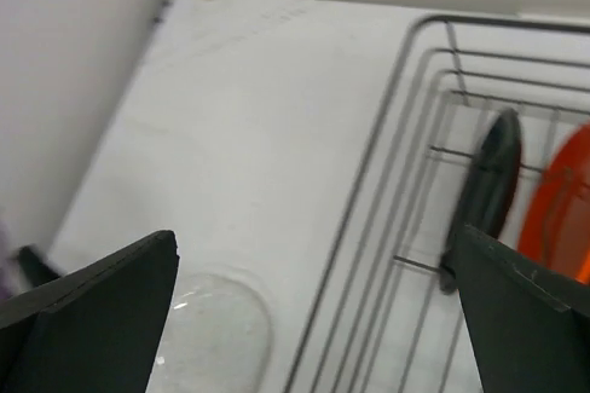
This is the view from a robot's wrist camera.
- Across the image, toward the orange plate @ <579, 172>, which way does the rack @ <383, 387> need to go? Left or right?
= right
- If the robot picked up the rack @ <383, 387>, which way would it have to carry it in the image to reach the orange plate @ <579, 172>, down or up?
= up
